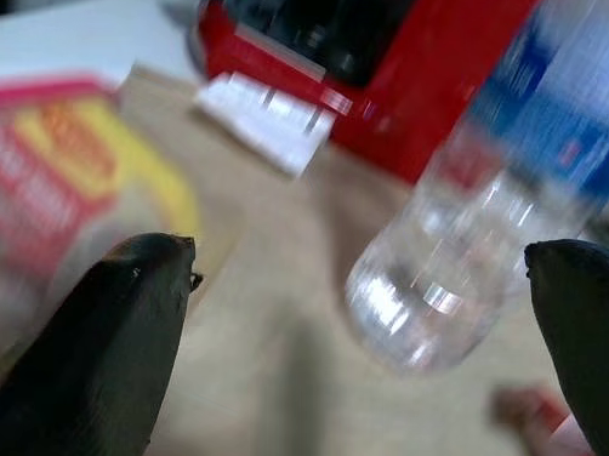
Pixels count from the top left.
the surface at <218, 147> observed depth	28 centimeters
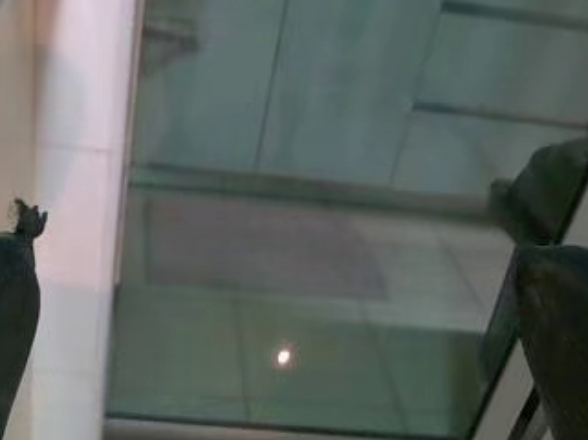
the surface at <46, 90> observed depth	63 centimeters
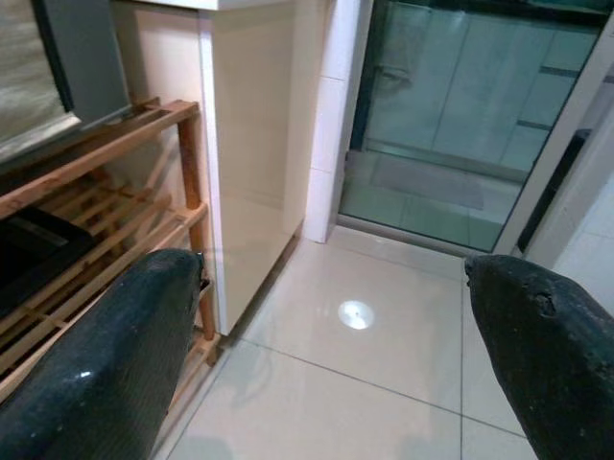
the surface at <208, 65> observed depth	55 centimeters
